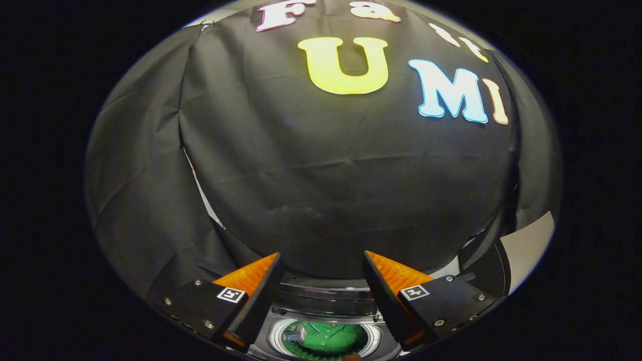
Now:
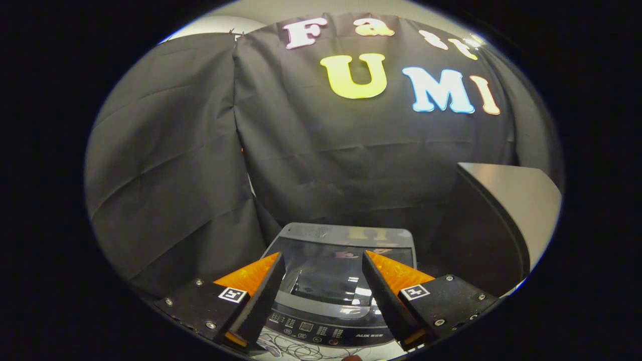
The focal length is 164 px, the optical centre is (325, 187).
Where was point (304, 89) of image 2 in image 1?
[271, 81]
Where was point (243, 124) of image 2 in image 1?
[189, 134]
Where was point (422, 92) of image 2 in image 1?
[432, 91]
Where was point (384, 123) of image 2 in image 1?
[380, 130]
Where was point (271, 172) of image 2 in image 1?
[231, 198]
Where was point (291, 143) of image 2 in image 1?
[254, 158]
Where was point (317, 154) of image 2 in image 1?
[289, 172]
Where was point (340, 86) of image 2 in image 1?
[324, 77]
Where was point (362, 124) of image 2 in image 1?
[351, 130]
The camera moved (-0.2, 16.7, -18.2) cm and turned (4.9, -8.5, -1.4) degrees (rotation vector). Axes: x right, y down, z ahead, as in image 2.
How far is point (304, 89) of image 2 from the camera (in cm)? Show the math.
Same point in image 1: (271, 81)
Lens distortion: too large to triangulate
Depth by eye ~ 65.7 cm
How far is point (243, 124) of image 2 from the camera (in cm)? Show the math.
Same point in image 1: (189, 134)
Lens distortion: too large to triangulate
Depth by eye ~ 65.9 cm
